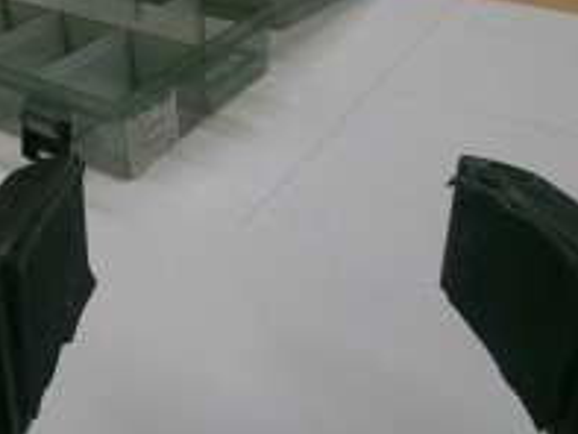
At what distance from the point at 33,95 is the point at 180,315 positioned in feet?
0.413

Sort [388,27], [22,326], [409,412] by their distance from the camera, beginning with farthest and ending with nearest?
[388,27], [409,412], [22,326]

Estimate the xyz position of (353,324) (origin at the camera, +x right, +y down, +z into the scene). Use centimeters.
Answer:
(2.1, 3.6, 22.3)

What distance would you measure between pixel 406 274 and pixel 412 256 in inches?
0.40

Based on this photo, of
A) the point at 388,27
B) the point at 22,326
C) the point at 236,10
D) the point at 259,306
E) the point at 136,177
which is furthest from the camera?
the point at 388,27

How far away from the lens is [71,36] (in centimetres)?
33.3

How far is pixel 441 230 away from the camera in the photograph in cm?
26.3

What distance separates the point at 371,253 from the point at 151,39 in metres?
0.152

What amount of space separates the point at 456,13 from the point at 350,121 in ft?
0.527

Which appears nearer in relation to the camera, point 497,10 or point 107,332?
point 107,332

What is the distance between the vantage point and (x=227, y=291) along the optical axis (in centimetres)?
23.2

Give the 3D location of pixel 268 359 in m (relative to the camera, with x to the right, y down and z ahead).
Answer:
(-0.007, 0.046, 0.210)

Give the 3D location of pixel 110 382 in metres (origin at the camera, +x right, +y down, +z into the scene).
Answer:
(-0.057, 0.053, 0.200)

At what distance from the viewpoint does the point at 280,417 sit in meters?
0.194

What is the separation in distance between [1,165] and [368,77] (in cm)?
20.0

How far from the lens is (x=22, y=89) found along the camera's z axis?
274 millimetres

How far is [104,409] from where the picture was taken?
0.631ft

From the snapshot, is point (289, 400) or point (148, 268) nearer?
point (289, 400)

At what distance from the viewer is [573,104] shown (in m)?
0.344

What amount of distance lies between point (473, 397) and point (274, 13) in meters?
0.223

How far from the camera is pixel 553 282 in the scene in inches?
3.20

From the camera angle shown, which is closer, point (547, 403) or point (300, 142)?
point (547, 403)

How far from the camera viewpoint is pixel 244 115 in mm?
325
